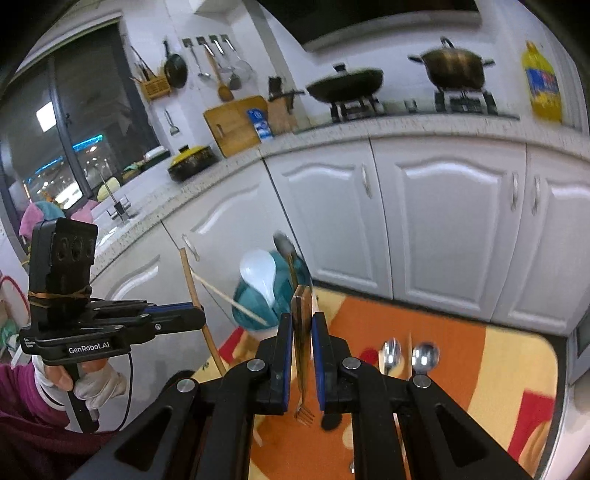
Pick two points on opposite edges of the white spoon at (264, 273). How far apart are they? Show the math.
Physical size ≈ 5.0 cm
Edge pixels: (251, 286), (275, 264)
Apparent size = √((275 − 251)² + (286 − 264)²) = 33 px
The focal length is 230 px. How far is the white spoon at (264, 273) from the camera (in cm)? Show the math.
Depth = focal length × physical size ÷ apparent size = 230 × 5.0 ÷ 33 = 34.8 cm
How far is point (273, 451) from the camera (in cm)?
22.6
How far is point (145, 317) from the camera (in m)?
0.135
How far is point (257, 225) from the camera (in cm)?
88.0
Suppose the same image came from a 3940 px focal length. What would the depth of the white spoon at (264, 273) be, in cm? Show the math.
Depth = focal length × physical size ÷ apparent size = 3940 × 5.0 ÷ 33 = 597.0 cm
